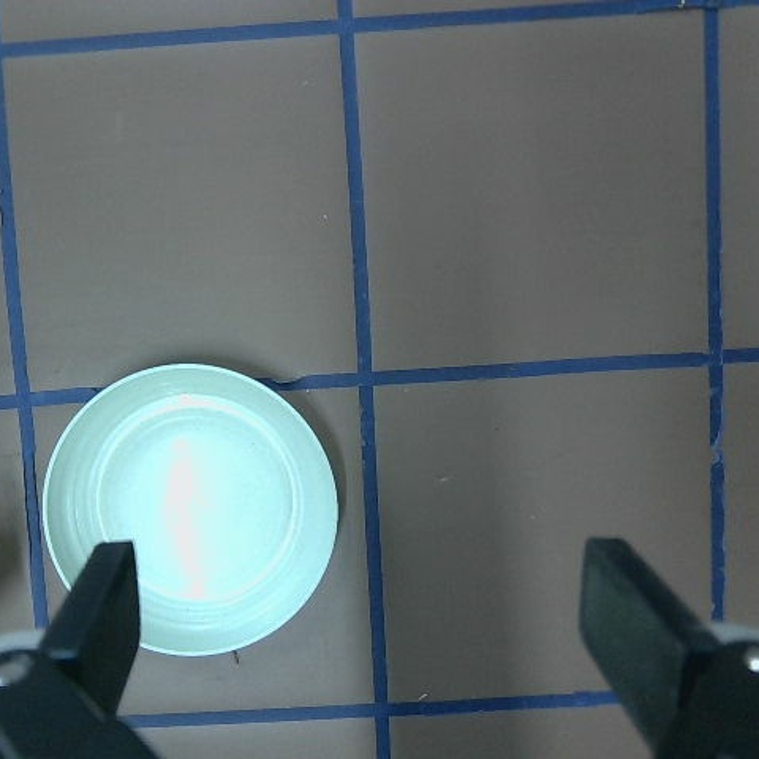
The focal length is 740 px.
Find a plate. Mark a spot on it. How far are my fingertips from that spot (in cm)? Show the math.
Where the fingertips would meet: at (358, 556), depth ~ 15.9 cm
Plate: at (188, 462), depth ~ 51.0 cm
Ahead = object depth - fingertip depth = 51.0 - 15.9 = 35.1 cm
Right of the fingertips ~ -9.2 cm
Down from the fingertips ~ 2.0 cm
Total distance = sqrt(ahead**2 + right**2 + down**2) = sqrt(35.1**2 + (-9.2)**2 + 2.0**2) = 36.3 cm
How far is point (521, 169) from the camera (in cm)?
49.9
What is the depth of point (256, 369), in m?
0.511
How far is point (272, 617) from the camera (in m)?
0.503
